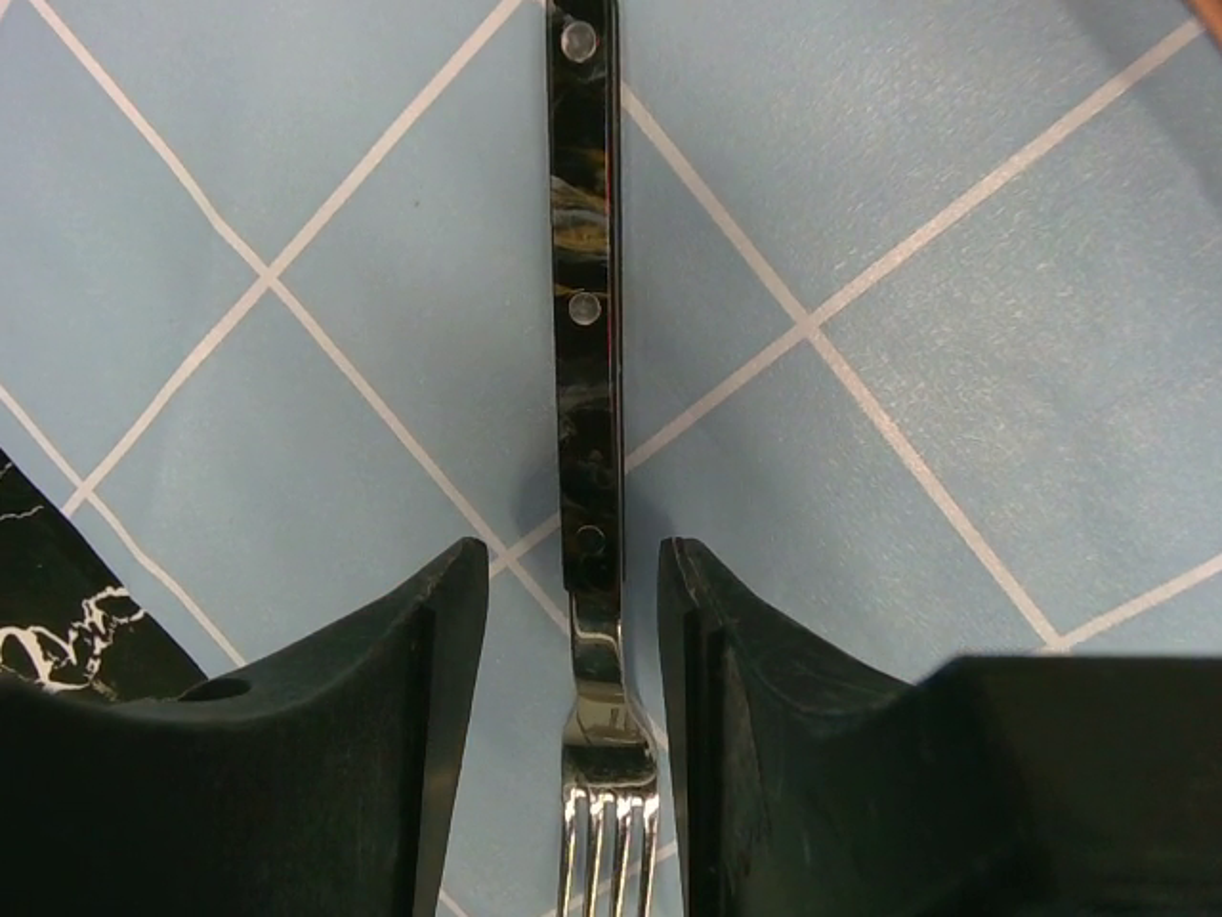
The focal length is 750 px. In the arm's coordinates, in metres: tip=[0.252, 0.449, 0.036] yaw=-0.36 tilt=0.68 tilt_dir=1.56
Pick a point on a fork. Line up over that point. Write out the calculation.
Fork: pixel (608, 763)
Where the gripper would land: (579, 541)
Offset right in the image ≈ 0.005 m
Offset up in the image ≈ -0.057 m
Image right, in the arm's axes = (cos(yaw), sin(yaw)) = (cos(-0.36), sin(-0.36)) = (0.936, -0.352)
Image up, in the arm's axes = (-sin(yaw), cos(yaw)) = (0.352, 0.936)
Move = offset right · image right + offset up · image up = 0.005 · (0.936, -0.352) + (-0.057) · (0.352, 0.936) = (-0.015, -0.055) m
Goal = tip + move = (0.252, 0.449) + (-0.015, -0.055) = (0.237, 0.394) m
Distance to move = √((-0.015)² + (-0.055)²) = 0.057 m
Lined up already (within 0.02 m)? 0.057 ≥ 0.02, so no
